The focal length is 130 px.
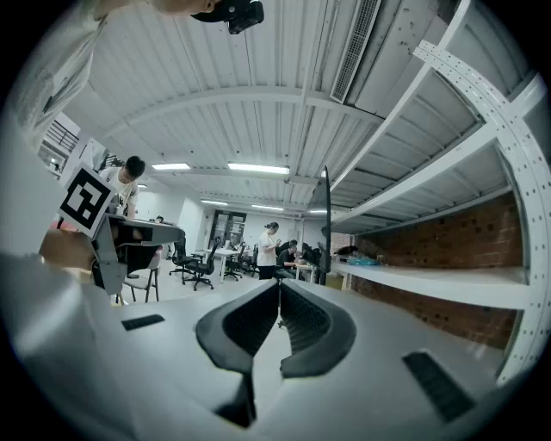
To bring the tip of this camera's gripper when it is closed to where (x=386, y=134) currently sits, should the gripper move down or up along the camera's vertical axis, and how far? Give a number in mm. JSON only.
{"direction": "up", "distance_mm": 587}

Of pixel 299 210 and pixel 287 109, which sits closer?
pixel 287 109

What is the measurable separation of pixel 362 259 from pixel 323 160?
2071mm

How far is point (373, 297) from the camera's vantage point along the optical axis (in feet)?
3.929

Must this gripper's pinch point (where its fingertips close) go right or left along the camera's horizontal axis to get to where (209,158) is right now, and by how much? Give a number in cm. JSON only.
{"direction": "left", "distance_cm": 159.1}

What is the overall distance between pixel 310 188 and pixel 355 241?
223.9cm

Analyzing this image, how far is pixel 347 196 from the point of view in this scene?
5.191ft

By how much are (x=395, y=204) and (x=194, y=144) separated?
3276 millimetres

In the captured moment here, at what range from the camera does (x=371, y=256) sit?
1.405 m

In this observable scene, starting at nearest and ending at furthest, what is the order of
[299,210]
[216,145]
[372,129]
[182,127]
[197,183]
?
[372,129] < [182,127] < [216,145] < [197,183] < [299,210]

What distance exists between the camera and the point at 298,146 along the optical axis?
212.6cm

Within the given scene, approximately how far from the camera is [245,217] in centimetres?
511.5

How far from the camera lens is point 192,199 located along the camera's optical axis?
4.579 meters

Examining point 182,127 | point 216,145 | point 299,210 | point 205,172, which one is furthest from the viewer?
point 299,210

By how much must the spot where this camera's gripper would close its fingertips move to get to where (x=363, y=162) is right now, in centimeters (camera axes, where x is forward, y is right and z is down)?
(80.6, 71.1, -52.0)

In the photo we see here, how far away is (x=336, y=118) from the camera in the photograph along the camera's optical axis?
1.455 metres

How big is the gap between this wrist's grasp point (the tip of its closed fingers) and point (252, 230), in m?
5.083

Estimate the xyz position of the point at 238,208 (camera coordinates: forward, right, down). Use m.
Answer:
(5.023, -1.593, -0.403)

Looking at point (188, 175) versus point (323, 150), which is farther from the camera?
point (188, 175)

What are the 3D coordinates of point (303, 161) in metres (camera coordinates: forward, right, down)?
(2.535, 0.520, -1.187)

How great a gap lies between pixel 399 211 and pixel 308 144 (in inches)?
72.76

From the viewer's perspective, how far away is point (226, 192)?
463.2 centimetres

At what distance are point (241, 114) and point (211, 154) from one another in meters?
1.375

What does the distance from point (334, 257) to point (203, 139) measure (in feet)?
9.900

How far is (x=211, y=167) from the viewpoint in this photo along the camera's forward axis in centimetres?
307.7

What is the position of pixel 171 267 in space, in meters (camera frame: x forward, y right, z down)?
(2.981, -3.033, 1.381)

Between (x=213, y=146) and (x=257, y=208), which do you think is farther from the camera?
(x=257, y=208)
